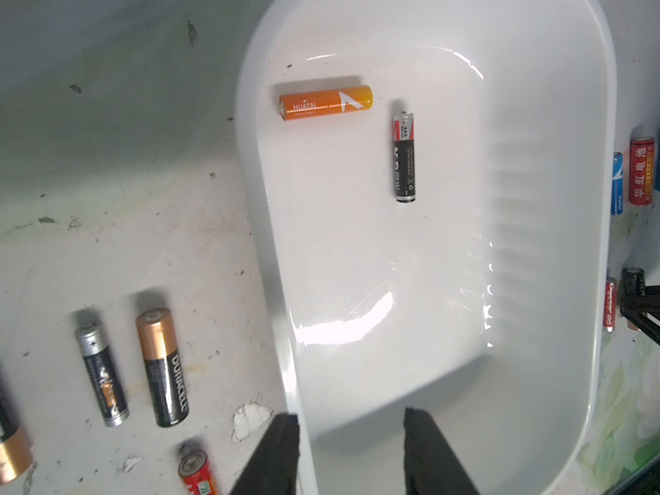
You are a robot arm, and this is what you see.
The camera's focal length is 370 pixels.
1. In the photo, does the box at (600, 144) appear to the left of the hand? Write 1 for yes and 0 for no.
0
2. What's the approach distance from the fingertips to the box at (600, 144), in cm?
9.8 centimeters from the fingertips.
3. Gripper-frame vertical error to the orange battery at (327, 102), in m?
Shift 0.053 meters up.
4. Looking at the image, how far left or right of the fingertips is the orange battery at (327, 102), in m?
Close to 0.011 meters to the left.
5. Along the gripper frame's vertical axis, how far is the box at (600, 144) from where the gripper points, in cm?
The gripper's vertical error to the box at (600, 144), expressed in its own frame, is 3.7 centimeters up.
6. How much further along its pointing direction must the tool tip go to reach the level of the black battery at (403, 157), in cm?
Around 11.6 centimeters to go.
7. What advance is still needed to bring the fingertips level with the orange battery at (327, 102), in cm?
Estimated 10.4 centimeters.
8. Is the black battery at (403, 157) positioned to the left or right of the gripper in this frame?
From what I can see, right.
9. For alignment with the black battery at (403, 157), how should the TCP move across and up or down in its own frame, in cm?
Move 2.6 centimeters to the right and 2.5 centimeters up.
